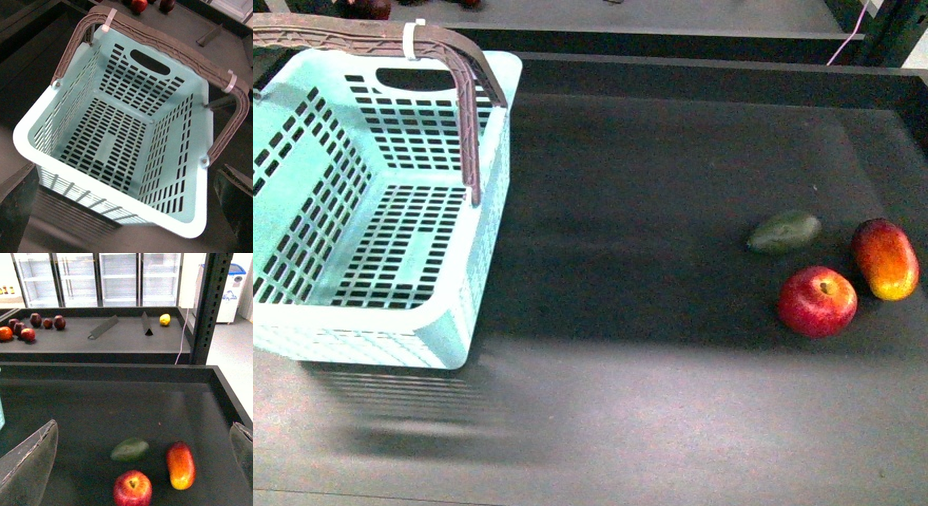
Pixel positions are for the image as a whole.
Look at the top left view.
**How far ahead of your fingertips is the basket at x=29, y=138, counting only the way the gripper faces? In cm, please. Answer in JSON.**
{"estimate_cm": 16.5}

**Horizontal alignment with the basket at x=29, y=138 requires moving which way, left or right? Answer in JSON.**
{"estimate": "left"}

